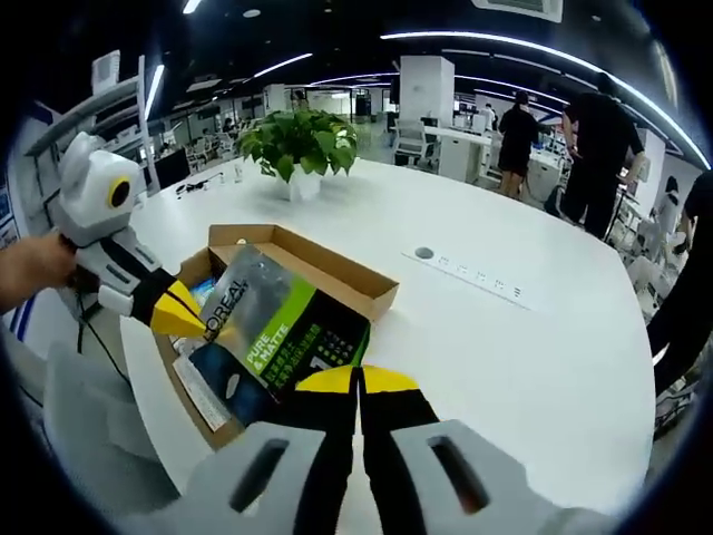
Find the depth of the spot at column 445, row 262.
0.458 m

Need depth of the spot at column 501, row 137 from the camera.
1.994 m

Compute the depth of the spot at column 193, row 197 in camera coordinates.
0.882 m

Could you estimate how far the spot at column 431, row 99 is from the camera?
4.114 m

Camera-to-spot at column 422, row 167 range?
3.154 m

Estimate the distance from the camera to the spot at column 477, row 356.
0.286 m

